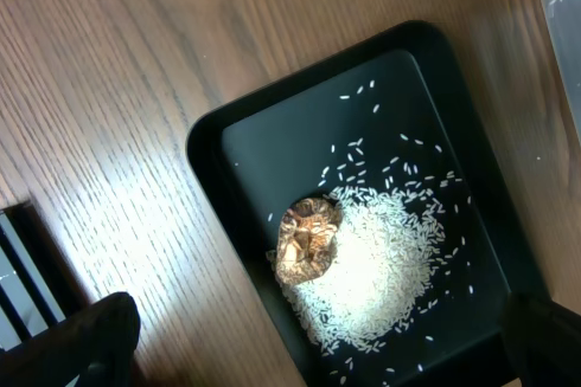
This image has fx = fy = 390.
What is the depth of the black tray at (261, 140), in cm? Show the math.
True span: about 19.4 cm
Edges: (259, 292), (502, 180)
Span in pixels = sqrt((502 - 259)^2 + (292 - 180)^2) = 268 px
Distance from the camera = focal length * true span / span in pixels = 390 * 19.4 / 268 = 28.2 cm
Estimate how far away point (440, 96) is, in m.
0.287
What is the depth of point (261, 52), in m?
0.280
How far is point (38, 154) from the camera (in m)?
0.271
